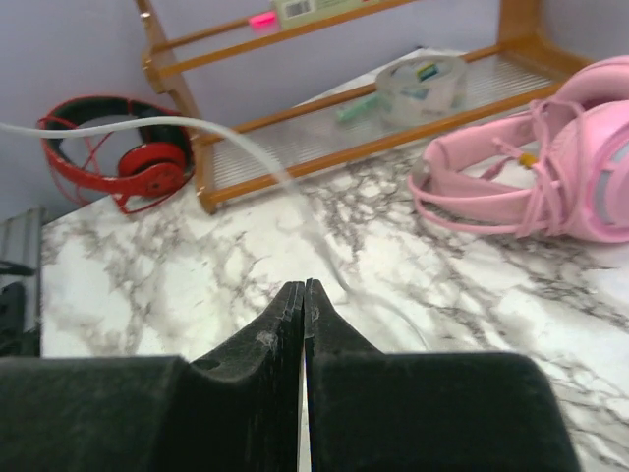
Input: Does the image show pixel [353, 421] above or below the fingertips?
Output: below
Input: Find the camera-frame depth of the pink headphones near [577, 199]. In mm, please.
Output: about 262 mm
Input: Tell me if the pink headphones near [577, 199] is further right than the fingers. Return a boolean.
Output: true
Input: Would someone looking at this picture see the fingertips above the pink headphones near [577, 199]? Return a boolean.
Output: false
